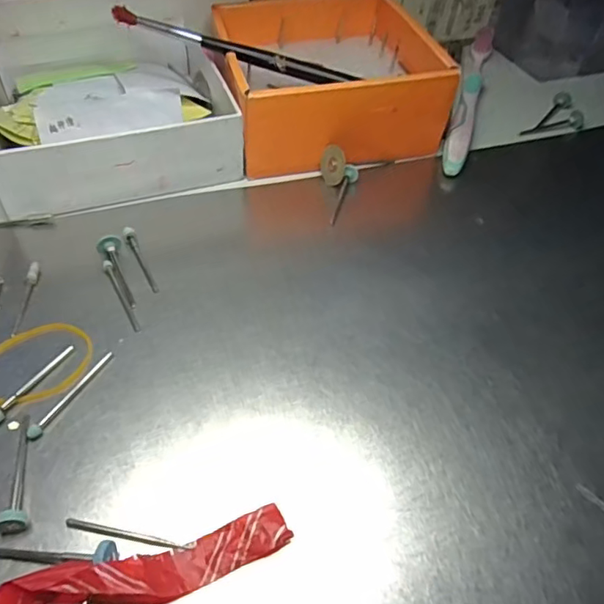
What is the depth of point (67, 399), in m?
0.207
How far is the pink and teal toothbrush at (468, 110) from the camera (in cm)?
35.5
